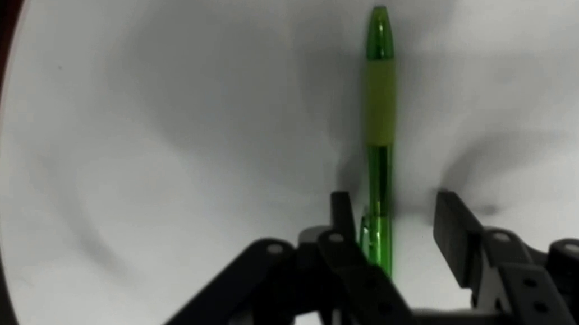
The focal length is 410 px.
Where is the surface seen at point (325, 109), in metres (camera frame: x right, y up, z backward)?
(0.014, 0.020, -0.158)

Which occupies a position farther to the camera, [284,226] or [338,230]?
[284,226]

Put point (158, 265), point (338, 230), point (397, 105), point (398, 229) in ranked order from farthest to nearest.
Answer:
point (158, 265), point (398, 229), point (397, 105), point (338, 230)

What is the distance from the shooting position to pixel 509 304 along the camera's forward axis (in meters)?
0.086

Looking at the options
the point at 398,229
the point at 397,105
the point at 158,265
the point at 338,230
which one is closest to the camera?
the point at 338,230

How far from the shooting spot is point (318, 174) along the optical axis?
16.9 cm

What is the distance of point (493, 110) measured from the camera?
0.150 metres

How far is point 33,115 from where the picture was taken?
0.173m

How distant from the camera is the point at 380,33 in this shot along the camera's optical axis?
141 mm

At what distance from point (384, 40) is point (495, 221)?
0.091m

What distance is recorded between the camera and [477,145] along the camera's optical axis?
6.15 inches

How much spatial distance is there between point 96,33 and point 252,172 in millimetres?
77

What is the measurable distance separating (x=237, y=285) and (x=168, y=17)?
3.92 inches

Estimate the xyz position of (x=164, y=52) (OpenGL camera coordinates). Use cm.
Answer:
(-4.6, 4.0, -15.6)

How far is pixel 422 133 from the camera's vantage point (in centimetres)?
15.7

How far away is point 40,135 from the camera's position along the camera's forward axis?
0.578 feet

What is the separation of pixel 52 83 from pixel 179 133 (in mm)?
51

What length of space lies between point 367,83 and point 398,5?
0.028 m

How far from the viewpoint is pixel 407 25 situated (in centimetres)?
14.1

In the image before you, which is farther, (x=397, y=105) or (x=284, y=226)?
(x=284, y=226)

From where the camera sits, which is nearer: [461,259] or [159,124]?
[461,259]

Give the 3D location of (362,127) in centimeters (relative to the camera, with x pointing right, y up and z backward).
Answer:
(2.9, 1.4, -15.9)

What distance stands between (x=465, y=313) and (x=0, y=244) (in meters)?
0.207
